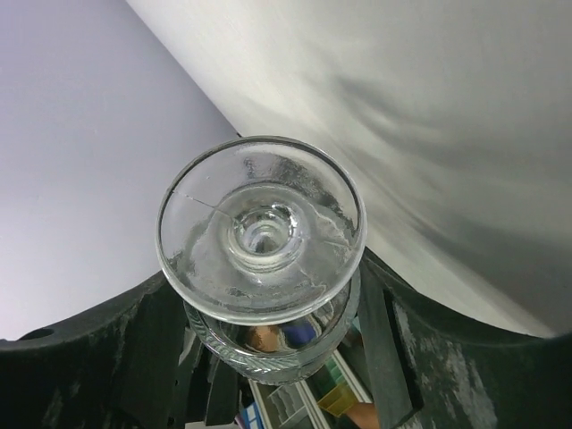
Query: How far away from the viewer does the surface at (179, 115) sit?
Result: 737 mm
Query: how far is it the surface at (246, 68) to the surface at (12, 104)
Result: 650 mm
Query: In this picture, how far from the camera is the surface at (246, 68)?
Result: 193 mm
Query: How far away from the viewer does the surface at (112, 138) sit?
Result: 708 mm
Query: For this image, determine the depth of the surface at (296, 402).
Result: 2200 mm
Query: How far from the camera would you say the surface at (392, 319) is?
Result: 89 mm
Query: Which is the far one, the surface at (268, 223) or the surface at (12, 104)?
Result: The surface at (12, 104)
